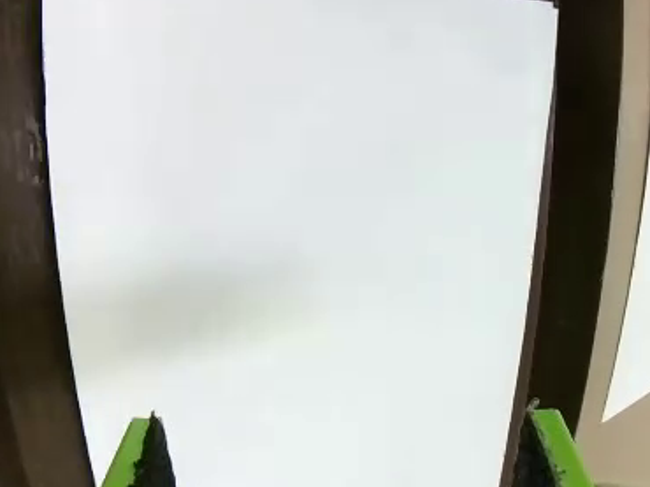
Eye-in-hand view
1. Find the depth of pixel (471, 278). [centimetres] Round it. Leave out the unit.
28
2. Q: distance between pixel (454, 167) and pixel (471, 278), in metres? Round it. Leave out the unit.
0.05
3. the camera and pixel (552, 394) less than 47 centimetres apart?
Yes.
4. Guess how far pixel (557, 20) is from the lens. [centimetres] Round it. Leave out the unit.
27
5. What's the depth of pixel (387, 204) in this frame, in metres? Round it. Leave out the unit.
0.24
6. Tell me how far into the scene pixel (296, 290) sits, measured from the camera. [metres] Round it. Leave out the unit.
0.23
